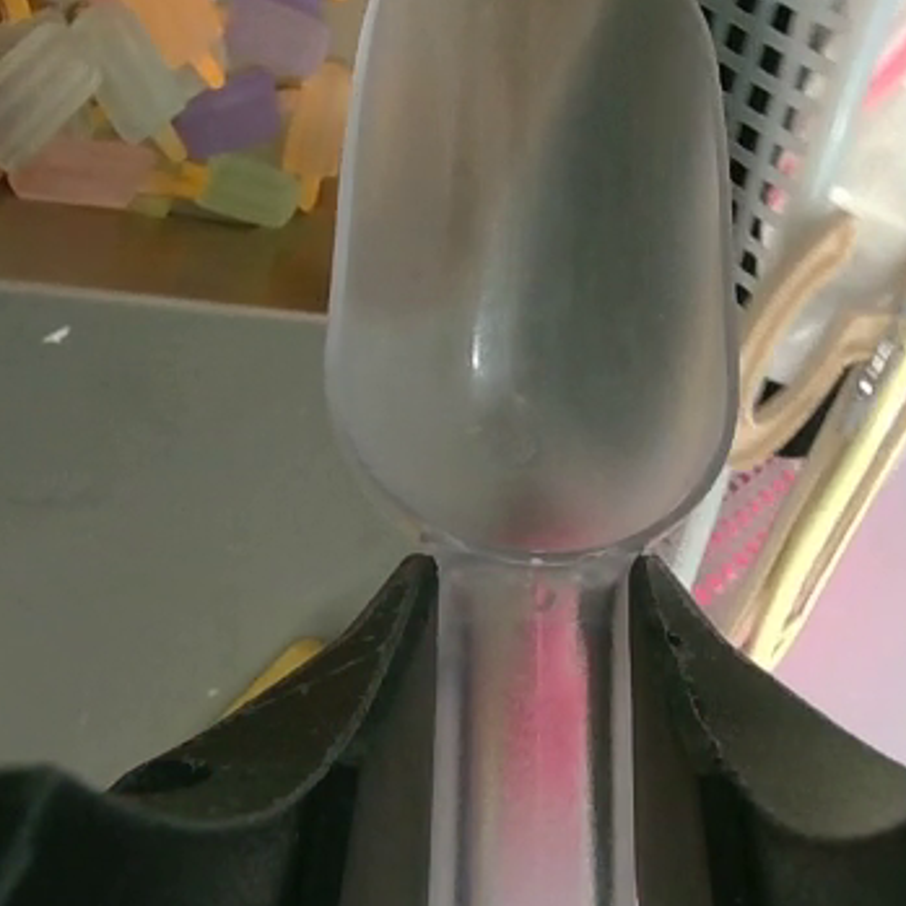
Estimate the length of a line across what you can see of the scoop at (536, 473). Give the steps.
True span ≈ 4.8 cm
Edges: (367, 473), (715, 473)
Span in the image = 715 - 367 = 348 px
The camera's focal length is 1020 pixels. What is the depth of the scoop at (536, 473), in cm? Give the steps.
Depth = focal length × true span / span in the image = 1020 × 4.8 / 348 = 14.1 cm
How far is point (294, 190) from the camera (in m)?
0.254
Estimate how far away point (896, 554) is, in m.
0.611
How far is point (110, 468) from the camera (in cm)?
26.5
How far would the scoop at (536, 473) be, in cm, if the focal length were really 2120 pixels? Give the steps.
Depth = focal length × true span / span in the image = 2120 × 4.8 / 348 = 29.2 cm
